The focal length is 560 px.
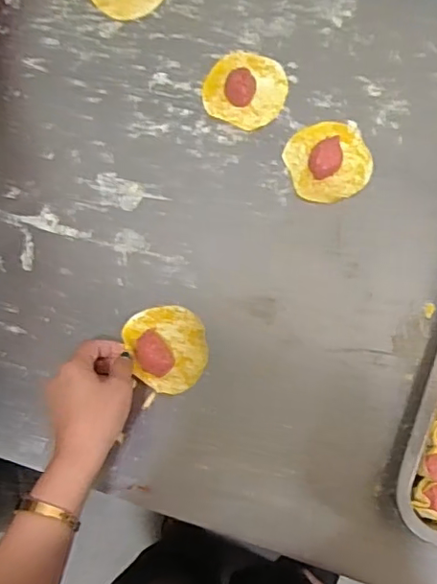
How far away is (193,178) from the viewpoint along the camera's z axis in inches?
23.29

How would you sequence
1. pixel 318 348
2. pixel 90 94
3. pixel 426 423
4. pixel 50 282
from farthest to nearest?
pixel 90 94 → pixel 50 282 → pixel 318 348 → pixel 426 423

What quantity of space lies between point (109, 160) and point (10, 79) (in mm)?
138

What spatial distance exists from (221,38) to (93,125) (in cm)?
16.1

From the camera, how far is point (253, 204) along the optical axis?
22.73 inches

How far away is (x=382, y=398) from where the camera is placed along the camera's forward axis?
0.500m

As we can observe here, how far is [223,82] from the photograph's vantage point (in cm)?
62.2

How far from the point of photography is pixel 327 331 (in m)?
0.520

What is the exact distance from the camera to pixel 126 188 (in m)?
0.595

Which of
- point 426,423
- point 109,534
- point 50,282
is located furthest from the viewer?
point 109,534

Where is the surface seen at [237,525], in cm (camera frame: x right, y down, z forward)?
(1.7, 21.2, 48.0)

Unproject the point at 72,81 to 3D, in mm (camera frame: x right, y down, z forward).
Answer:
(-147, -208, 637)

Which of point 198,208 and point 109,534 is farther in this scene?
point 109,534

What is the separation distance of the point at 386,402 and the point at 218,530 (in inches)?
7.63

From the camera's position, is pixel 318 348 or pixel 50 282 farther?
pixel 50 282

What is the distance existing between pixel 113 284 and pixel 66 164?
0.449ft

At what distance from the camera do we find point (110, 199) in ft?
1.944

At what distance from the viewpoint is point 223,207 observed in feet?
1.898

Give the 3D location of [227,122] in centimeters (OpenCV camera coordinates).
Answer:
(1.2, -16.6, 61.1)

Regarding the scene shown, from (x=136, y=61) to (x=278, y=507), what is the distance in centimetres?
47.5

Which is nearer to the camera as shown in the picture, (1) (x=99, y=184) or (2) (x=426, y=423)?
(2) (x=426, y=423)

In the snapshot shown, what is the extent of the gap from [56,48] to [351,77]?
1.009 feet

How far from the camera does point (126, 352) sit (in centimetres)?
52.2
